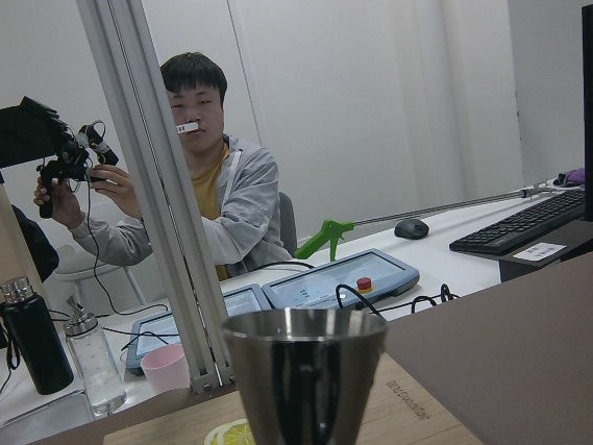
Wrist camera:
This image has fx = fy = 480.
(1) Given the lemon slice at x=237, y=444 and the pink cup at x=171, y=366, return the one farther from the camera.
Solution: It would be the pink cup.
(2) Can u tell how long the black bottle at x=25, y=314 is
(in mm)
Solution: I'd put the black bottle at x=25, y=314 at 226 mm.
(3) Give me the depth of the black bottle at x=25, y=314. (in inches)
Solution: Around 34.8 in.
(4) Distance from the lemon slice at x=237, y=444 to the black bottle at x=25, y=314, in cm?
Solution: Just about 60.2 cm.
